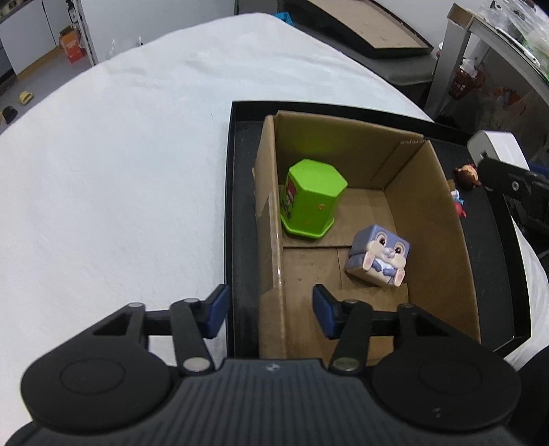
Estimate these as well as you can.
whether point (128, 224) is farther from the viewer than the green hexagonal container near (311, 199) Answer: Yes.
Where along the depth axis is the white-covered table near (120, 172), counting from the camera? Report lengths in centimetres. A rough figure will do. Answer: 28 cm.
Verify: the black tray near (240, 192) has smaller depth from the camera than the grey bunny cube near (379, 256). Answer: No.
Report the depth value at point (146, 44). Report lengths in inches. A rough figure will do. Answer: 17 in.
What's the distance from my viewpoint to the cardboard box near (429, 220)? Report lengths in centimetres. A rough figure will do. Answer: 21 cm.
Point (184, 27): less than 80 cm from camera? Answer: No.
